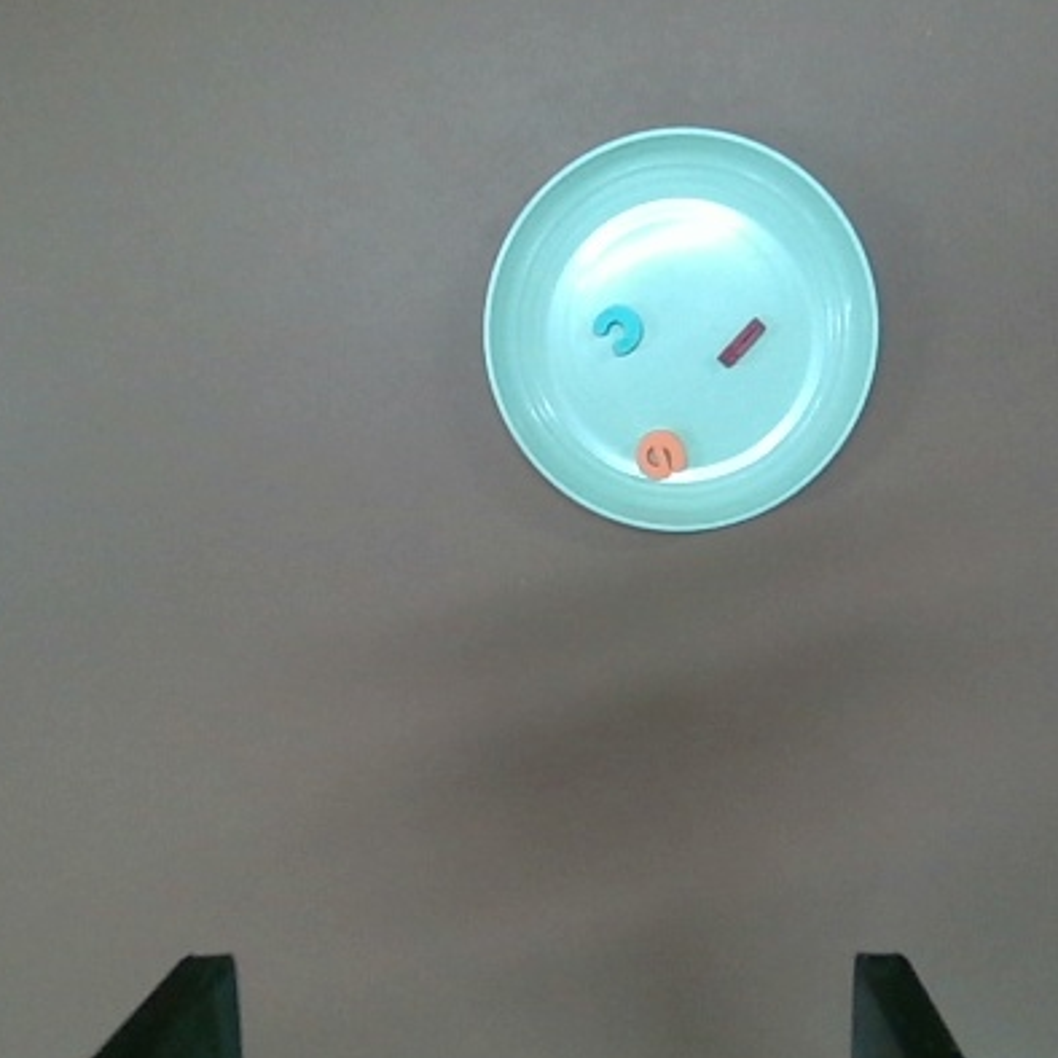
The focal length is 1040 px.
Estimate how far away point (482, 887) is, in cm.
61.8
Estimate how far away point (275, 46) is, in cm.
51.3
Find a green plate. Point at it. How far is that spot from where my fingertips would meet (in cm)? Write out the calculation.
Where the fingertips would meet: pixel (550, 976), depth ~ 16.4 cm
Green plate: pixel (680, 243), depth ~ 52.8 cm
Ahead = object depth - fingertip depth = 52.8 - 16.4 = 36.4 cm
Right of the fingertips ~ 4.4 cm
Down from the fingertips ~ -23.5 cm
Straight-line distance = sqrt(ahead**2 + right**2 + down**2) = sqrt(36.4**2 + 4.4**2 + (-23.5)**2) = 43.5 cm
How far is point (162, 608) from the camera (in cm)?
58.0
